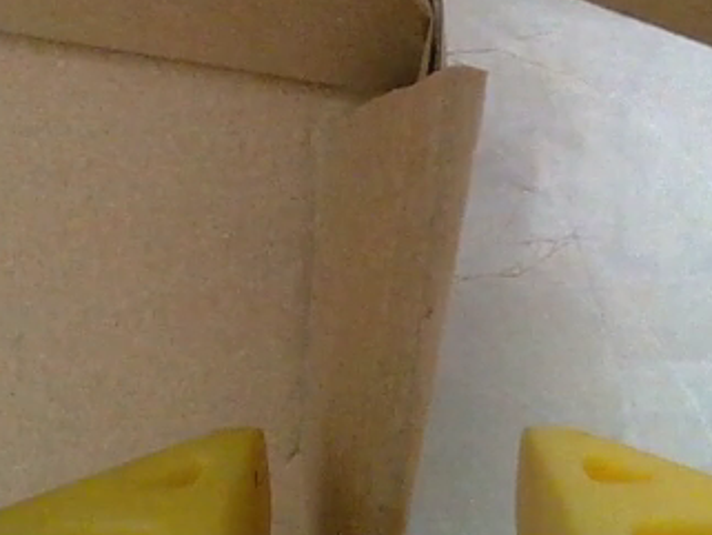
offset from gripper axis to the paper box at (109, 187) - 4.3 cm to the left, 0.7 cm up
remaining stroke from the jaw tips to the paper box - 4.9 cm
